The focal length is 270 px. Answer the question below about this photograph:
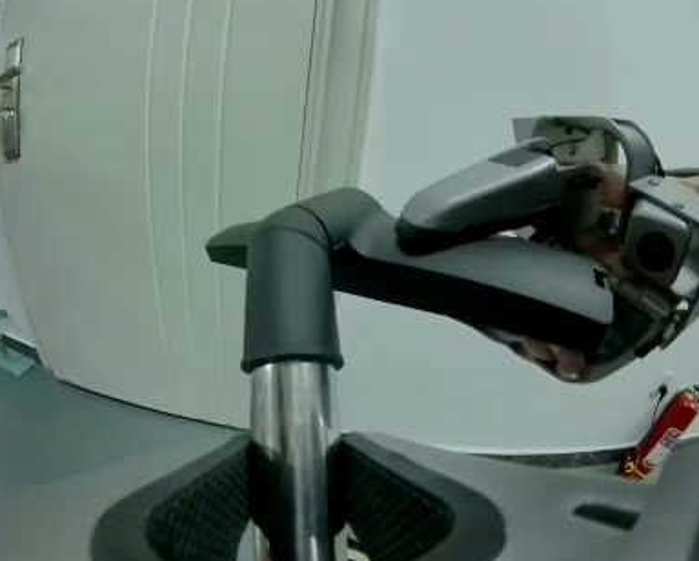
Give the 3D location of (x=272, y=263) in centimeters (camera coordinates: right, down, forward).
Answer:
(-3.0, -0.7, 10.5)

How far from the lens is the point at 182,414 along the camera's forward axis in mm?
695

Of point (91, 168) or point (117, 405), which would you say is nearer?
point (91, 168)

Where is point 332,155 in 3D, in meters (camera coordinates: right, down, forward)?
(-0.026, -0.221, 0.470)

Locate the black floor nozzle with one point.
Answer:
(483, 272)

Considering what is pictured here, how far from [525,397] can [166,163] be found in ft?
3.413

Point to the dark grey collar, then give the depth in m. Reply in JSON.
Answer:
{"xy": [288, 292], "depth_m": 0.101}

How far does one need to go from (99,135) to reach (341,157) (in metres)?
0.524

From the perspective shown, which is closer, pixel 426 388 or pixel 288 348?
pixel 288 348

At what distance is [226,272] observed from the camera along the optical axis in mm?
544

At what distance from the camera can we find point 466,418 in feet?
2.269

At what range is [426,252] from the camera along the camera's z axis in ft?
0.386

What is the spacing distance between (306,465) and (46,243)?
0.908 m

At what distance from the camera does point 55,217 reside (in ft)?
1.499

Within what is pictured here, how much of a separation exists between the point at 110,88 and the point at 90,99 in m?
0.062

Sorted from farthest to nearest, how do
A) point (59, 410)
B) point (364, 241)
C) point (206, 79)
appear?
1. point (59, 410)
2. point (206, 79)
3. point (364, 241)

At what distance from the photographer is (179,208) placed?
48.9 centimetres

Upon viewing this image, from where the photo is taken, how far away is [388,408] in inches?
26.24

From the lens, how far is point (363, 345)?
0.597 meters
